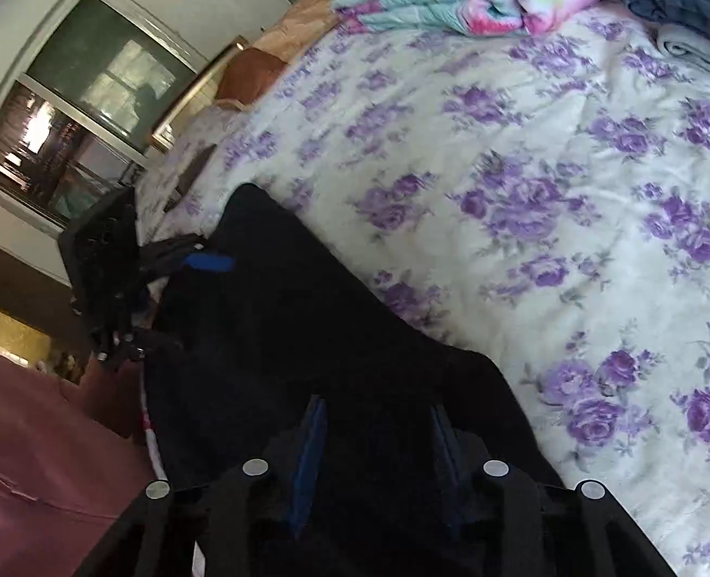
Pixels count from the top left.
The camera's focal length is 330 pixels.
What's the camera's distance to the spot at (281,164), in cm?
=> 35.2cm
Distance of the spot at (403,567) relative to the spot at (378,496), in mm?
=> 37mm
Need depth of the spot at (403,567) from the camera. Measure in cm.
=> 10.6cm
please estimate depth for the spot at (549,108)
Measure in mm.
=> 184mm
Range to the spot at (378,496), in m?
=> 0.130m
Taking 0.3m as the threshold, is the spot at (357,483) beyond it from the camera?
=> no
